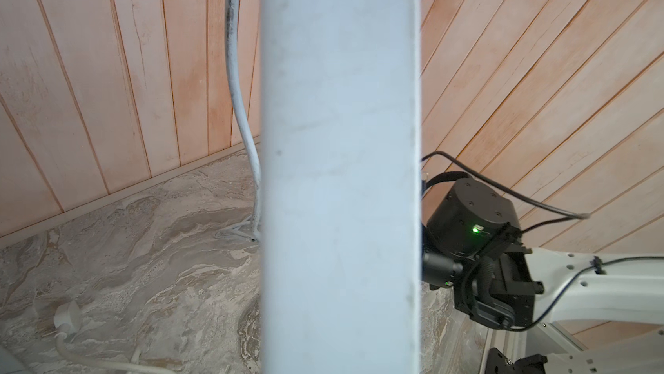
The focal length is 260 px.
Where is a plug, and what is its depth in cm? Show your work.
Pixel: (66, 320)
Edges: (62, 304), (74, 335)
Span in the image = sqrt((74 - 62)^2 + (335 - 304)^2) = 33 px
Actual span: about 4.0 cm
Depth = focal length * actual span / span in the image = 260 * 4.0 / 33 = 31.5 cm
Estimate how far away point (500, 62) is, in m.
0.55
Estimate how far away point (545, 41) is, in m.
0.50
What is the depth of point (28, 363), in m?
0.32
